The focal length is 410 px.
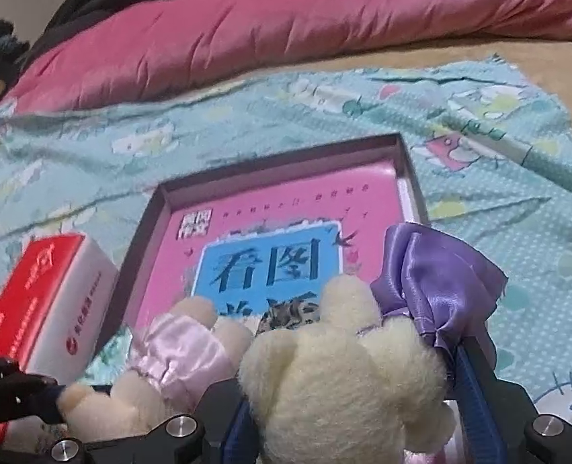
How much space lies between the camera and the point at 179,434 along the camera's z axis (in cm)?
7.7

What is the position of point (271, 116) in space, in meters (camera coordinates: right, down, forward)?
(-0.019, -0.129, 0.456)

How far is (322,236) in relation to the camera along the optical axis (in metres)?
0.304

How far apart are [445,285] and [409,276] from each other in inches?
0.44

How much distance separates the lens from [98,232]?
0.400 metres

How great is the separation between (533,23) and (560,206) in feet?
1.521

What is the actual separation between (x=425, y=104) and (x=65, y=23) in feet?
3.836

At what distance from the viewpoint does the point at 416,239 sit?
122mm

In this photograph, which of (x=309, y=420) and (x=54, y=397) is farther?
(x=54, y=397)

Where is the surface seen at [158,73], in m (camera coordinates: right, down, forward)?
(-0.201, -0.235, 0.578)

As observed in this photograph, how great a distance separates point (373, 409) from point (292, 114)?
0.399 metres

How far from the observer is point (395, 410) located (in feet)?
0.312

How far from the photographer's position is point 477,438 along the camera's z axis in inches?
3.07

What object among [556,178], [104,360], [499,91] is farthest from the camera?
[499,91]

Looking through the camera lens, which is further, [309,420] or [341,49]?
[341,49]

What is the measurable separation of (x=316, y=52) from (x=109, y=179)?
0.335m

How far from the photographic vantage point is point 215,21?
588 mm

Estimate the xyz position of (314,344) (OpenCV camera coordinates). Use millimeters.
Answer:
(6, 26, 95)

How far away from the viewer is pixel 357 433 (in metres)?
0.086

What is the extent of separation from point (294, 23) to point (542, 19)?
41.2cm

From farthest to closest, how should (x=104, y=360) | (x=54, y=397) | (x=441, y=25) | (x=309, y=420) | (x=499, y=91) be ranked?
(x=441, y=25), (x=499, y=91), (x=104, y=360), (x=54, y=397), (x=309, y=420)

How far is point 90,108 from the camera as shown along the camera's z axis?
586 millimetres
